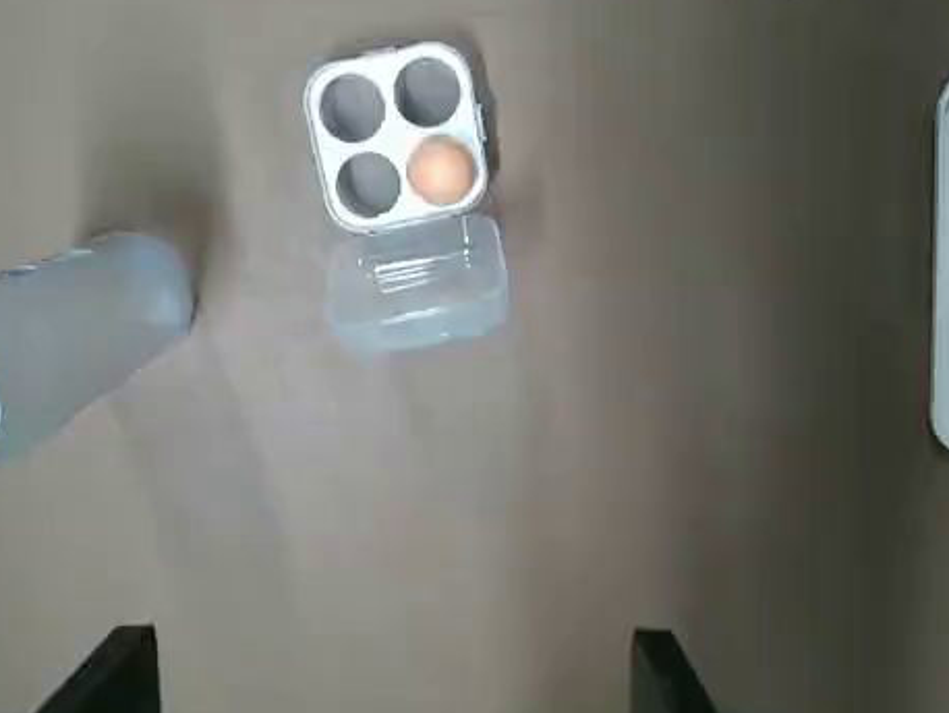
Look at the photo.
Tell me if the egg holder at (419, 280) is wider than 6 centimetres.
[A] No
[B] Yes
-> B
